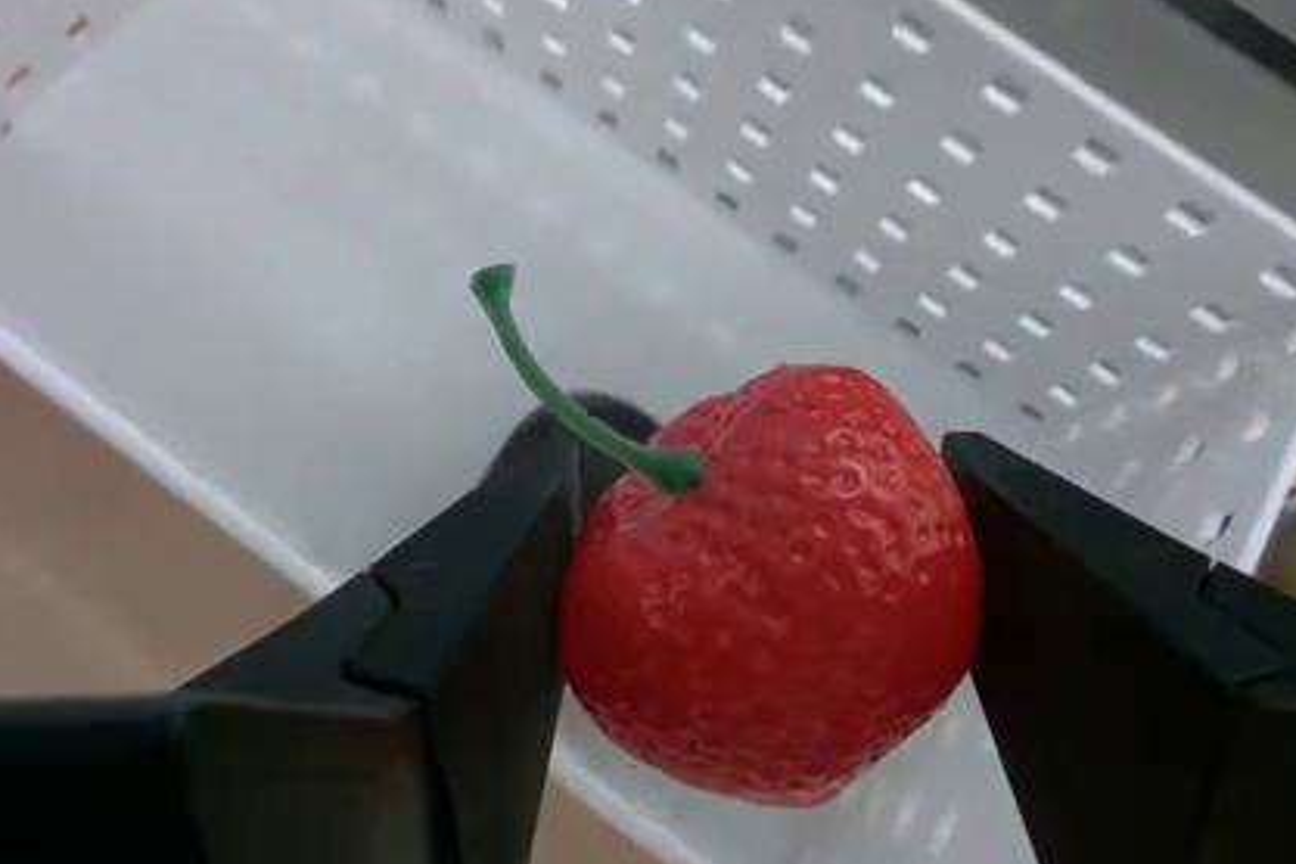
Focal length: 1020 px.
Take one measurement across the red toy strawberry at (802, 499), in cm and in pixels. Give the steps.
Physical size ≈ 3.5 cm
Endpoints: (575, 554), (944, 466)
Size in the image = √((944 − 575)² + (554 − 466)²) = 379 px
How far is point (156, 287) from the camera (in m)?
0.257
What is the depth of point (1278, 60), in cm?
147.9
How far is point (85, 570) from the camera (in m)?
0.239
